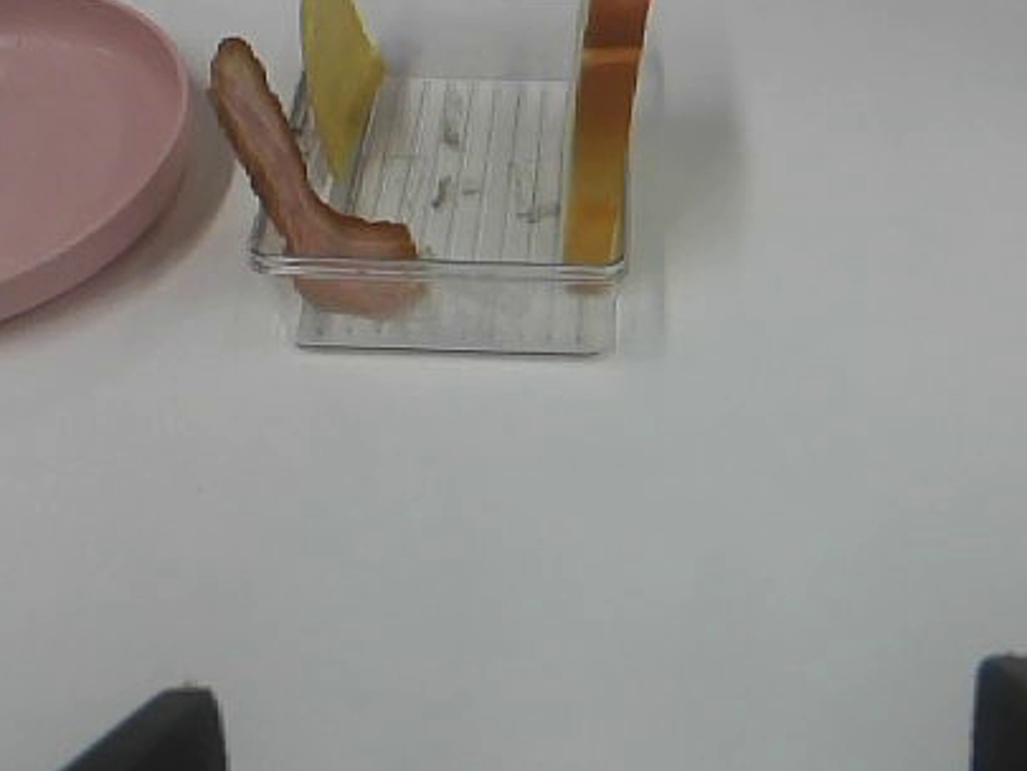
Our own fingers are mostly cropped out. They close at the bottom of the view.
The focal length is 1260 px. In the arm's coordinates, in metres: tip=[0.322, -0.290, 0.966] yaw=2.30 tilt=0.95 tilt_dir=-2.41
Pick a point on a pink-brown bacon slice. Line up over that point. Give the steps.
Pink-brown bacon slice: at (315, 229)
Spot straight below the gripper: below the picture
Offset right in the picture ~ -0.089 m
Offset up in the picture ~ 0.269 m
Picture right, in the arm's axes = (cos(yaw), sin(yaw)) = (cos(2.30), sin(2.30)) = (-0.666, 0.746)
Picture up, in the arm's axes = (-sin(yaw), cos(yaw)) = (-0.746, -0.666)
Move = offset right * picture right + offset up * picture up = -0.089 * (-0.666, 0.746) + 0.269 * (-0.746, -0.666) = (-0.141, -0.246) m
Target = tip + move = (0.322, -0.290) + (-0.141, -0.246) = (0.181, -0.536) m
Distance to move = sqrt((-0.141)**2 + (-0.246)**2) = 0.284 m
Lined up before moving (within 0.02 m)? 0.284 >= 0.02, so no
